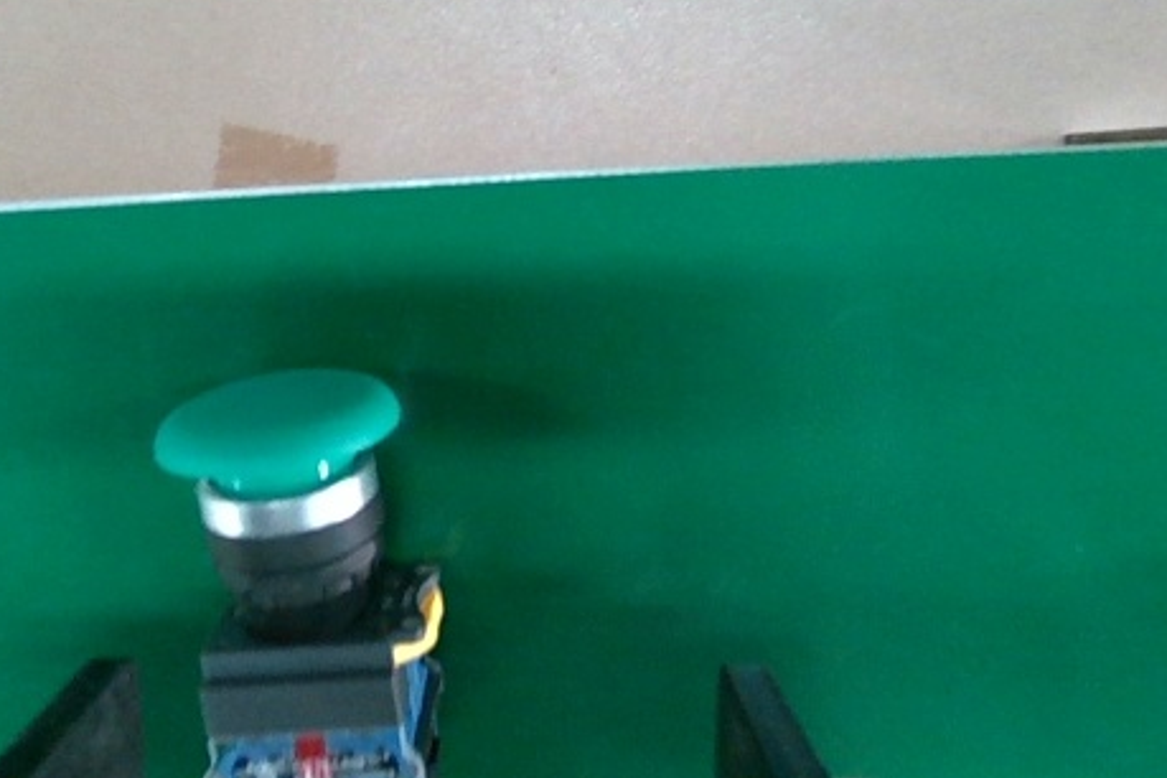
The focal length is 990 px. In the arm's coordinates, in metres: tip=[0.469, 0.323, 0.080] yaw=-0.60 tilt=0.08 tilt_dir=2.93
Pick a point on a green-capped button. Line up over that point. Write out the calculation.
Green-capped button: at (303, 634)
Spot straight below the gripper: (440, 680)
Offset right in the picture ~ -0.020 m
Offset up in the picture ~ 0.013 m
Picture right, in the arm's axes = (cos(yaw), sin(yaw)) = (cos(-0.60), sin(-0.60)) = (0.825, -0.565)
Picture up, in the arm's axes = (-sin(yaw), cos(yaw)) = (0.565, 0.825)
Move = offset right * picture right + offset up * picture up = -0.020 * (0.825, -0.565) + 0.013 * (0.565, 0.825) = (-0.009, 0.022) m
New position = tip + move = (0.469, 0.323) + (-0.009, 0.022) = (0.460, 0.345) m
Distance to move = sqrt((-0.009)**2 + 0.022**2) = 0.024 m
Lined up before moving (within 0.02 m)? 0.024 >= 0.02, so no
